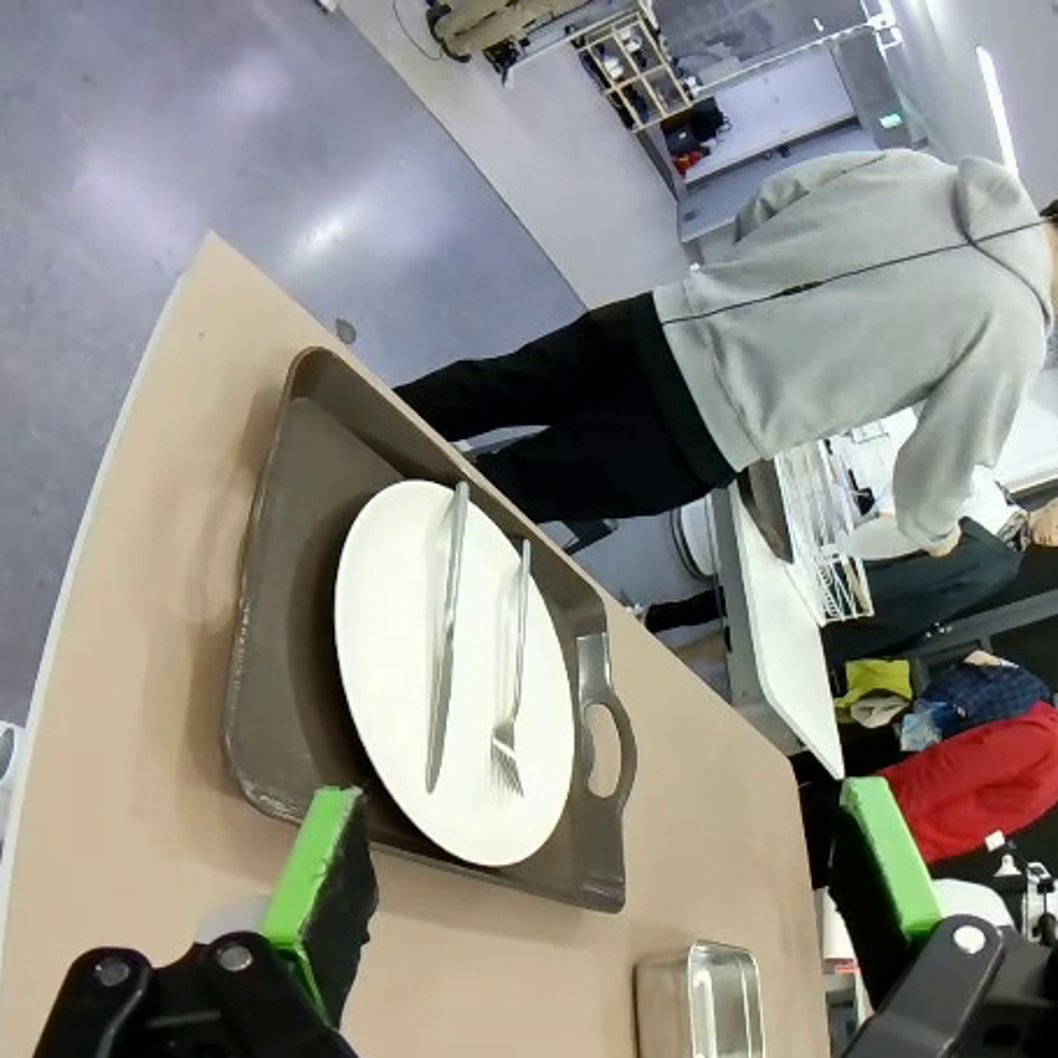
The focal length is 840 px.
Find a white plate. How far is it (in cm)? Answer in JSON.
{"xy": [394, 559], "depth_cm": 51.2}
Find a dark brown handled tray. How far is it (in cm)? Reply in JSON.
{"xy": [342, 442], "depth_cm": 52.3}
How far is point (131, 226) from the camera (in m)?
1.394
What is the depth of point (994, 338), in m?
1.094
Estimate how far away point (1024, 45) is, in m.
2.511
